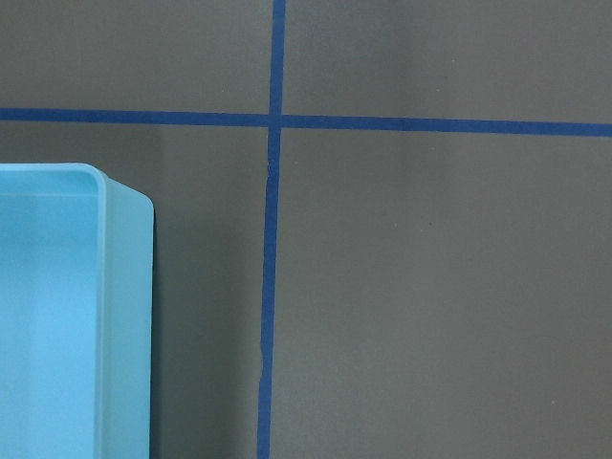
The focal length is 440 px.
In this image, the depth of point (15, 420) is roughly 35.7 centimetres.
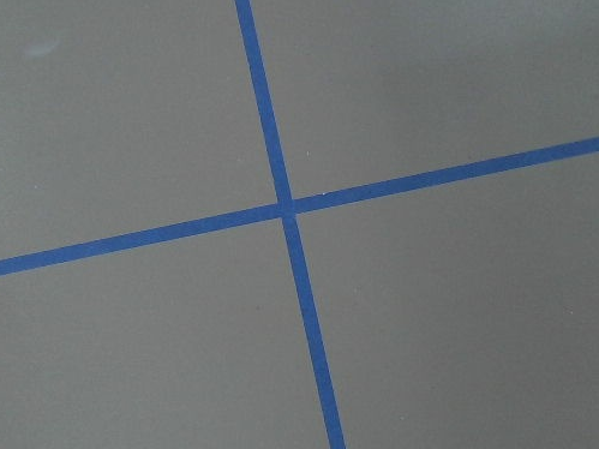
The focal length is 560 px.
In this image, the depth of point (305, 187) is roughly 37.8 centimetres.
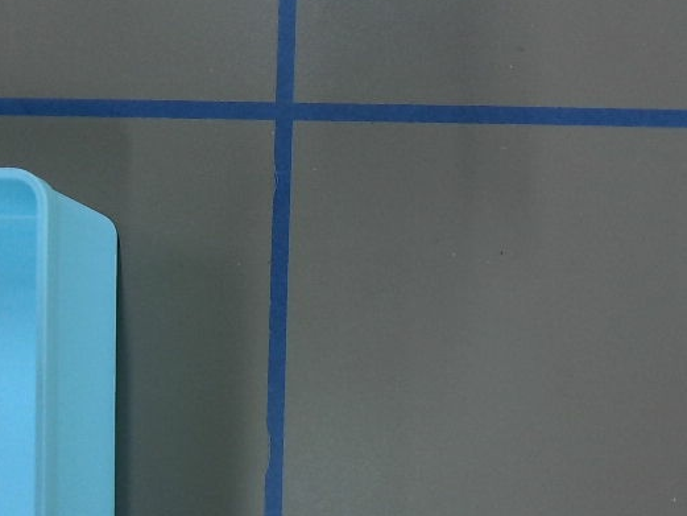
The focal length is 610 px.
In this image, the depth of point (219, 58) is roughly 36.2 centimetres.
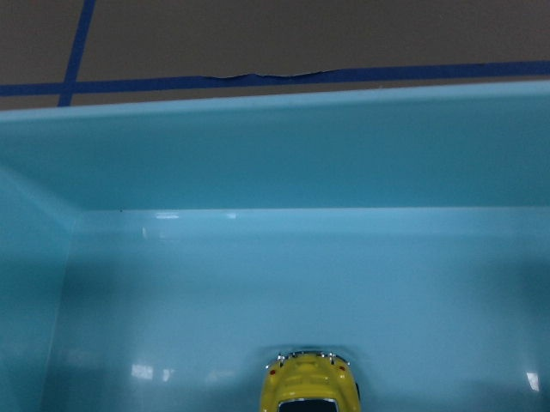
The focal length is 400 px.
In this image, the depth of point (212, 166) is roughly 18.8 centimetres.
